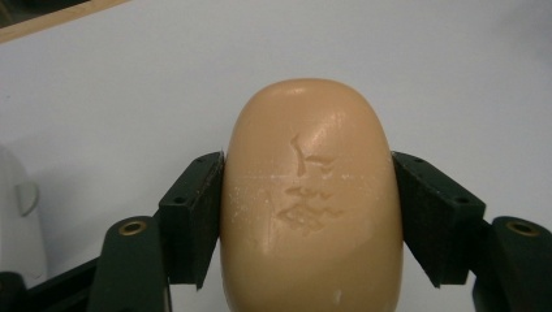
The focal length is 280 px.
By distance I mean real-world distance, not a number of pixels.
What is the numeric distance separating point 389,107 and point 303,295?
0.668ft

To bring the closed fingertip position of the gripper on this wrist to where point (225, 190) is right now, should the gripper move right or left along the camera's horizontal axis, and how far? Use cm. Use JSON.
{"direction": "left", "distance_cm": 2.5}

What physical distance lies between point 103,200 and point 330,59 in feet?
0.74

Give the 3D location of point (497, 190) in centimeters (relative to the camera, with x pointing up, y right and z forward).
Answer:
(-2.4, 15.3, 19.3)

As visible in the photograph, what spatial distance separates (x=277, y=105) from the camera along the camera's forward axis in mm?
89

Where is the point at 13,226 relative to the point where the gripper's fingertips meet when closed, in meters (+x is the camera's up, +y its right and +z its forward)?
(-0.027, -0.138, 0.024)

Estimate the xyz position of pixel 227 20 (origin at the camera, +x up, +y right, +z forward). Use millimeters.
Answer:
(150, -54, 309)

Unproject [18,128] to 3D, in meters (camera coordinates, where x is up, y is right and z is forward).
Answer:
(0.023, -0.211, 0.230)

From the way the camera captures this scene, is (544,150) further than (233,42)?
No

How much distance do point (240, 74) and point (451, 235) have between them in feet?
0.75

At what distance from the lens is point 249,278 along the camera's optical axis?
72 mm

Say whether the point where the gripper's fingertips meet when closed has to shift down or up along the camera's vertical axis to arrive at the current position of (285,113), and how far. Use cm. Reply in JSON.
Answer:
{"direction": "up", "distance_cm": 2.1}

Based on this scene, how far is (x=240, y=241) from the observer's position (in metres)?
0.08

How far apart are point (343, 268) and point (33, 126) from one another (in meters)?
0.28

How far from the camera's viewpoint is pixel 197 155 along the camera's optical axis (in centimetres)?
21.2

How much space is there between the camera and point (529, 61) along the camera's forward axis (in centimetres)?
26.5

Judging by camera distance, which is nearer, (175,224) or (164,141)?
(175,224)

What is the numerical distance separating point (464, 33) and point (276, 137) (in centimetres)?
30.9

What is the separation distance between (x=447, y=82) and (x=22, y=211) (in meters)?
0.32

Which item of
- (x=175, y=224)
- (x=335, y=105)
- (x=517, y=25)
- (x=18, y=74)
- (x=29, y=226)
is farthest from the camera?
(x=517, y=25)

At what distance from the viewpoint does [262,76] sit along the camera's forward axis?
25.9 centimetres

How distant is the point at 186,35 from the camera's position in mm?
295

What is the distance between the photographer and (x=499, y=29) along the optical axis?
29.3 cm

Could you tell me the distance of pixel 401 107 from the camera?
0.773ft

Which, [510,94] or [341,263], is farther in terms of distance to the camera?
[510,94]

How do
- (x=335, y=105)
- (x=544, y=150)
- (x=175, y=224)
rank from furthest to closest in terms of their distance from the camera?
(x=544, y=150)
(x=335, y=105)
(x=175, y=224)

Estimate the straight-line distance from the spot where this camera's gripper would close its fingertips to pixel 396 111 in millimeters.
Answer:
156
